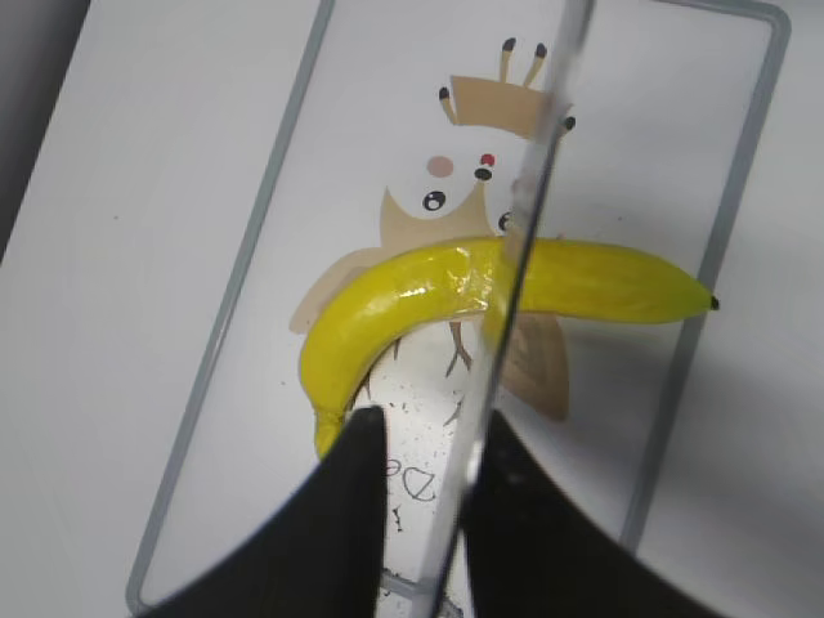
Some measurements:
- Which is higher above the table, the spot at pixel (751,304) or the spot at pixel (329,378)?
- the spot at pixel (329,378)
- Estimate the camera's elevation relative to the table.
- 306 mm
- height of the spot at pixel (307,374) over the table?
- 34 mm
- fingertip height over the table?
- 188 mm
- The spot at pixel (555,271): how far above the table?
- 32 mm
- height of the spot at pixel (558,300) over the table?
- 32 mm
